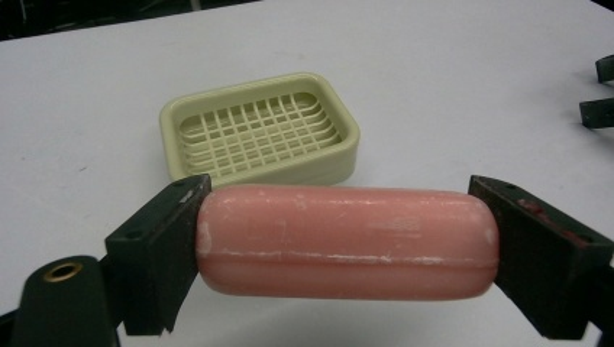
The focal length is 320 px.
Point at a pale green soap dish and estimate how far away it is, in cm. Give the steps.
Position in the image: (261, 132)
Edges: (161, 130), (358, 128)
Size in pixels = √((358 − 161)² + (130 − 128)²) = 197 px
Real size ≈ 12.6 cm
Depth = focal length × real size ÷ size in pixels = 320 × 12.6 ÷ 197 = 20.5 cm
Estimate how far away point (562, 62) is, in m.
0.33
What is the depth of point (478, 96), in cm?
28.8
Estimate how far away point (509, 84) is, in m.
0.30
